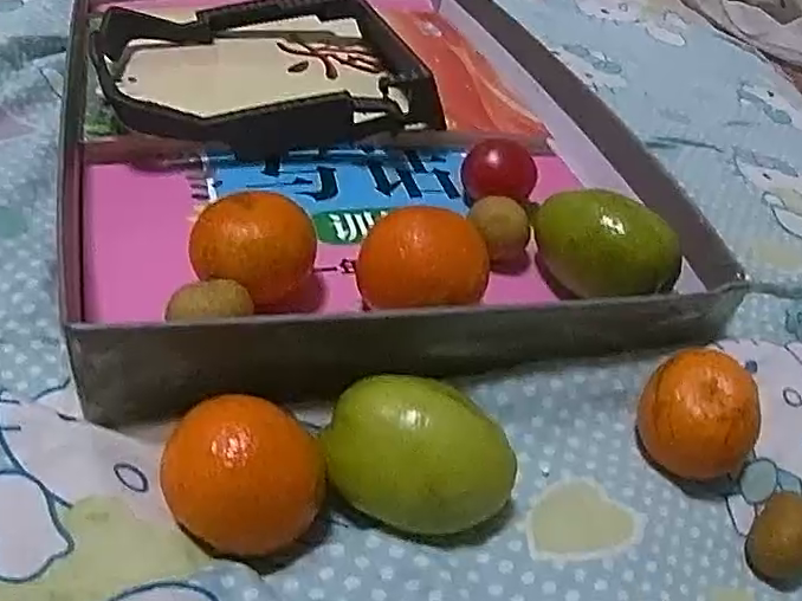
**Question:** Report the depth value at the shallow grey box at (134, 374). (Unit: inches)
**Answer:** About 7 inches

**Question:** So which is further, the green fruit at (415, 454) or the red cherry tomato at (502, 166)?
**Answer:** The red cherry tomato

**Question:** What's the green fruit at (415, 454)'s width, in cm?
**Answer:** About 5 centimeters

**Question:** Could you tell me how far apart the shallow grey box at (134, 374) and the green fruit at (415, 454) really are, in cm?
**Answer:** About 7 centimeters

